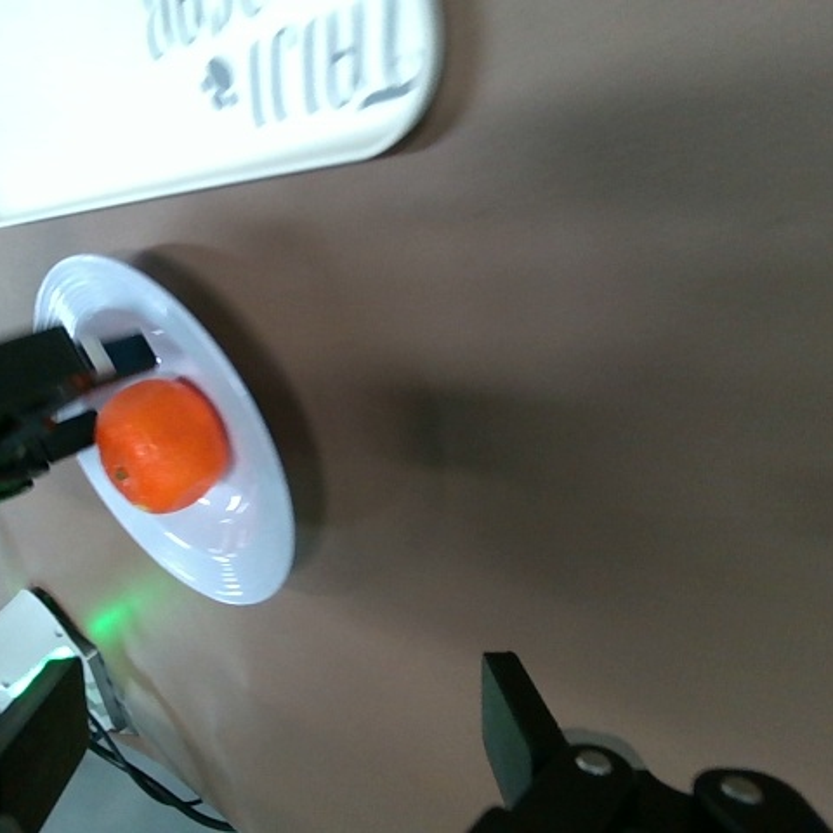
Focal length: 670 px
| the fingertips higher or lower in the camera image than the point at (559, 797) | higher |
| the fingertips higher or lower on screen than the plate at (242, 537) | lower |
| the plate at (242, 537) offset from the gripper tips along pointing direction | 22 cm |
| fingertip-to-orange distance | 20 cm |
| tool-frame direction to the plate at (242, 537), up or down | down |
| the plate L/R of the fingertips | left |
